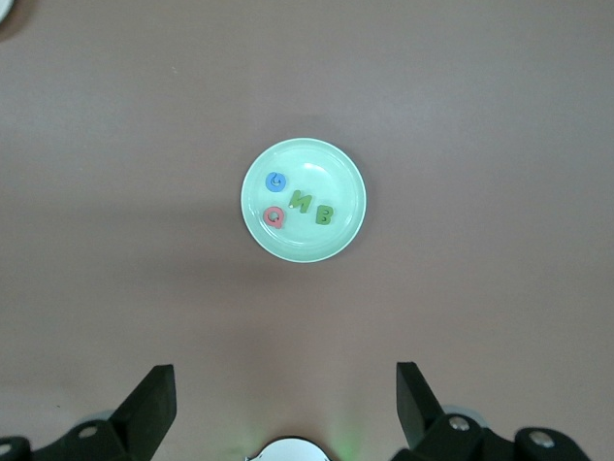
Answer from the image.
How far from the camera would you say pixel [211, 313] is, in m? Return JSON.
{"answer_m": 0.669}
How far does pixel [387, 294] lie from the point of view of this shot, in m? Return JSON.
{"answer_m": 0.646}
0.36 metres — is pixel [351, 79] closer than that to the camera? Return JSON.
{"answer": false}
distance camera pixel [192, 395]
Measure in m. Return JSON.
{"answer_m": 0.704}
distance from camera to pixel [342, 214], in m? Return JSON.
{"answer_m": 0.619}
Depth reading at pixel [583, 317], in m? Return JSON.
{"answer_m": 0.637}
